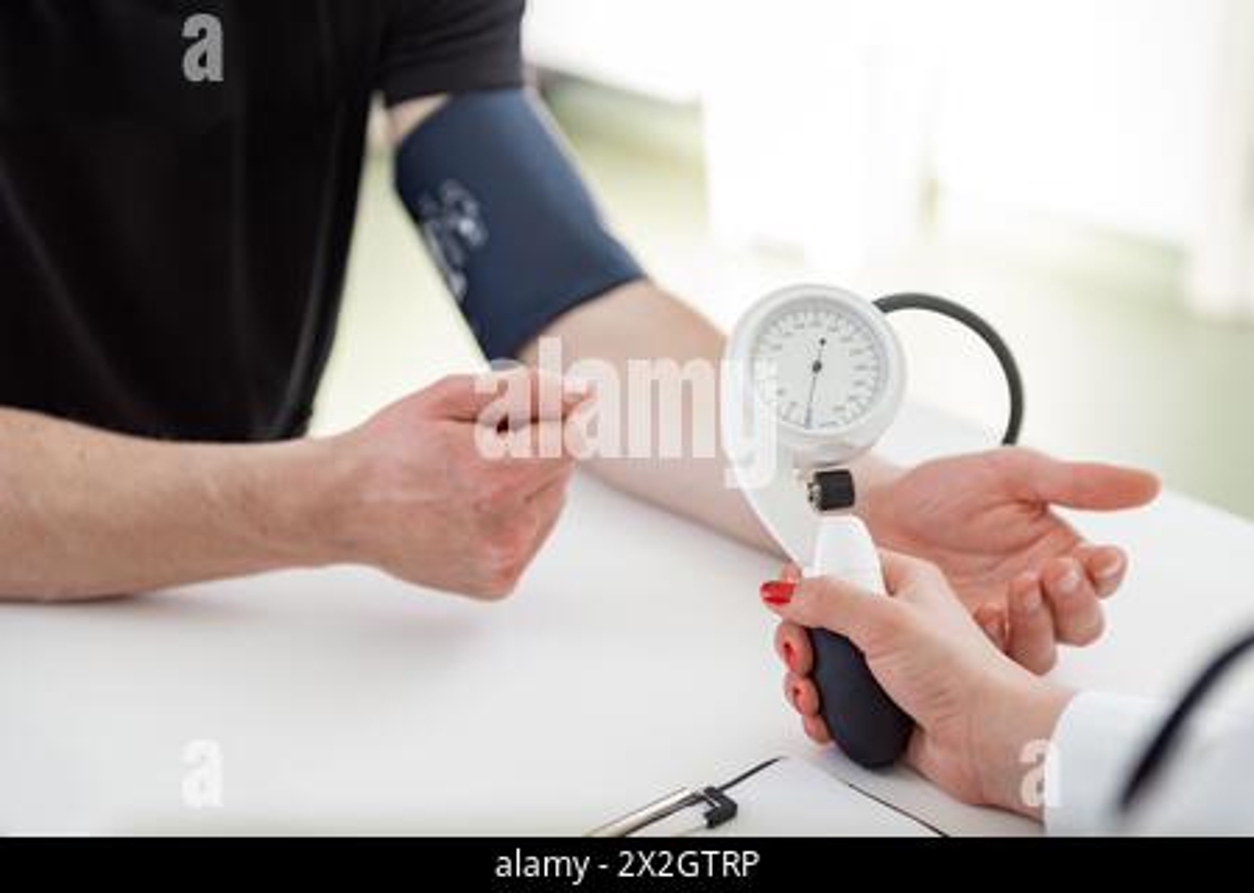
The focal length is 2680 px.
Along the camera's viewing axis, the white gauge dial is 1.09 metres out.
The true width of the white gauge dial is 0.05 metres.
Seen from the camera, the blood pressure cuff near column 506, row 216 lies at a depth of 1.43 metres.
